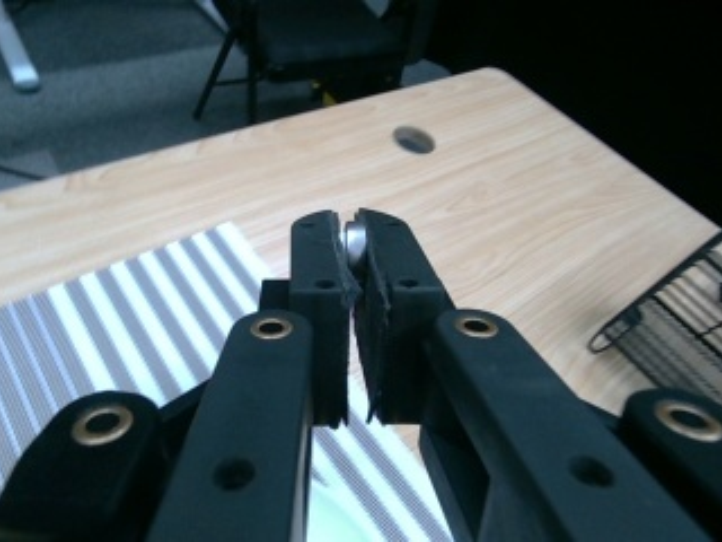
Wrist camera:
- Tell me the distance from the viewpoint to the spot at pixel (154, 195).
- 0.410 m
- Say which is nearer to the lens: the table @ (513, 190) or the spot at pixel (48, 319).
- the spot at pixel (48, 319)
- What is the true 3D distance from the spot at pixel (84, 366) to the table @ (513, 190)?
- 0.444 m
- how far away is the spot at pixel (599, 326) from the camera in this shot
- 0.449 m
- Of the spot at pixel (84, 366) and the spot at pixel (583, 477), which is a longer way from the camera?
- the spot at pixel (84, 366)
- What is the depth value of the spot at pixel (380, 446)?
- 0.326 m
